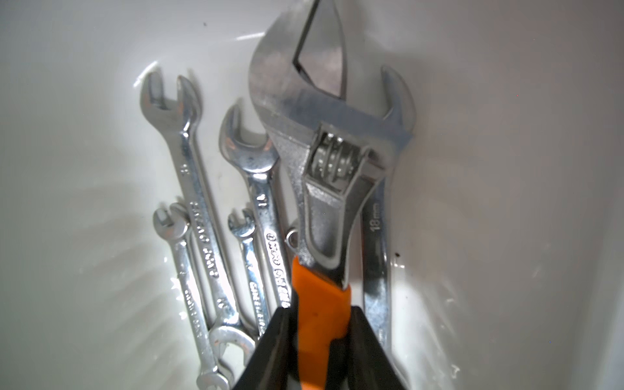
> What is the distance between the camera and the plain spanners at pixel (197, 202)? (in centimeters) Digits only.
11.0
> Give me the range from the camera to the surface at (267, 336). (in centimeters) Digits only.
7.1
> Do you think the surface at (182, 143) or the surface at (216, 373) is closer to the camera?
surface at (182, 143)
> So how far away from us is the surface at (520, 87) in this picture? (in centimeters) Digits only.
8.5
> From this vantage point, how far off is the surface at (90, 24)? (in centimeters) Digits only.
9.3
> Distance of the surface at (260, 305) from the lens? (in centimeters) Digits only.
12.4
